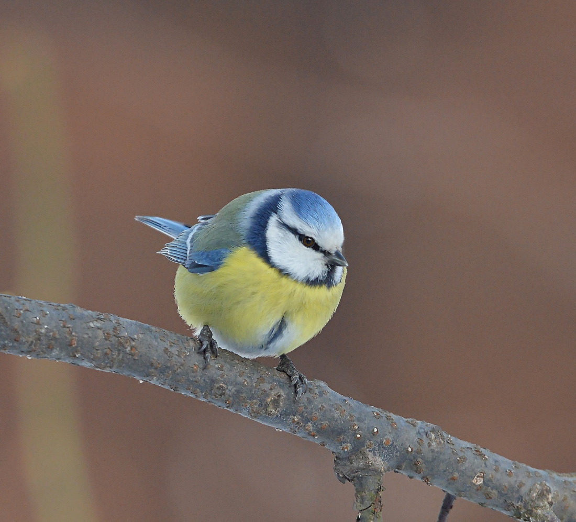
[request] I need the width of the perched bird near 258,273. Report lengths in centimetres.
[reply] ~5.8 cm
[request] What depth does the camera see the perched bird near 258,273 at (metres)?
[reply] ~0.259 m
